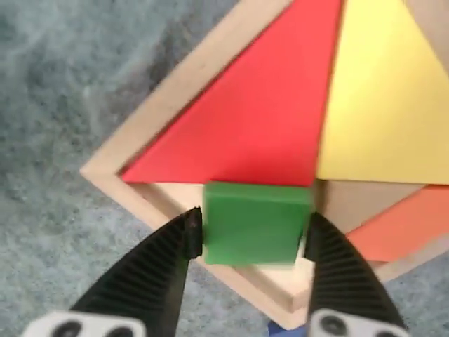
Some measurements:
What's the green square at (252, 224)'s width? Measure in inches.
My estimate is 1.5in.

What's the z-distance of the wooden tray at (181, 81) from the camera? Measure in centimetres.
The depth is 10.4cm.

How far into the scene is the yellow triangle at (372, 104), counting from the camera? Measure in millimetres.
It's roughly 103mm from the lens.

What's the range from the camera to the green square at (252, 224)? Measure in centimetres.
Its depth is about 11.8cm.

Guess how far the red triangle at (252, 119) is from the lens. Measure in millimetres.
The red triangle at (252, 119) sits about 107mm away.

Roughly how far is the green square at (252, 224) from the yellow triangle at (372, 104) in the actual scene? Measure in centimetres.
Estimated: 5.7cm.

